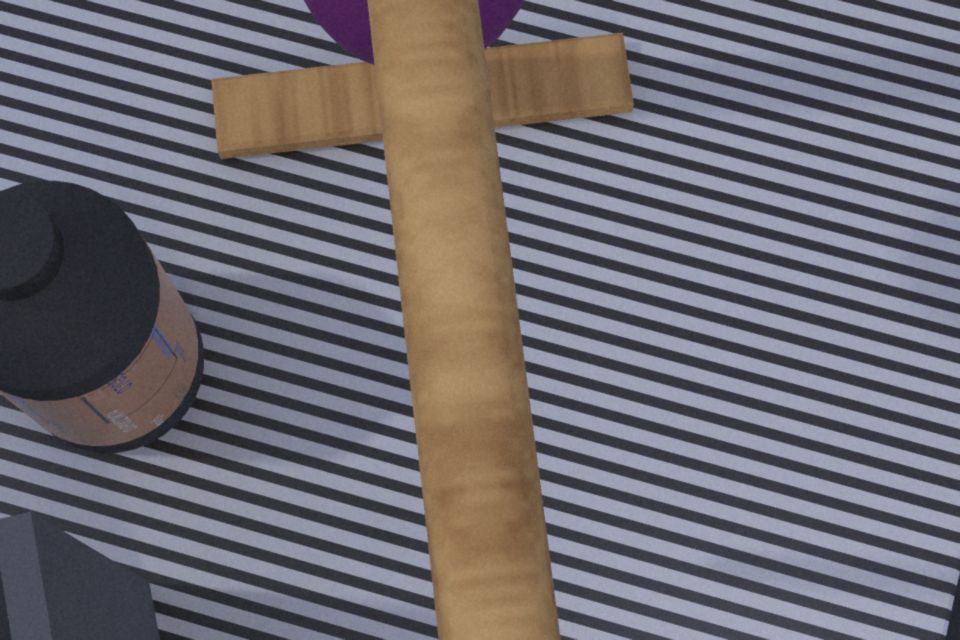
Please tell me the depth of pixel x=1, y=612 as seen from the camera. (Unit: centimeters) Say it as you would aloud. Fifty-six centimetres.
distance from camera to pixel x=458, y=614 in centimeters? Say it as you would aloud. Thirty centimetres.
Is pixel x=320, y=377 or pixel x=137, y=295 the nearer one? Pixel x=137, y=295.
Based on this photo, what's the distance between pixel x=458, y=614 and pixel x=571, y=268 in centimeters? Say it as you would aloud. Thirty-seven centimetres.
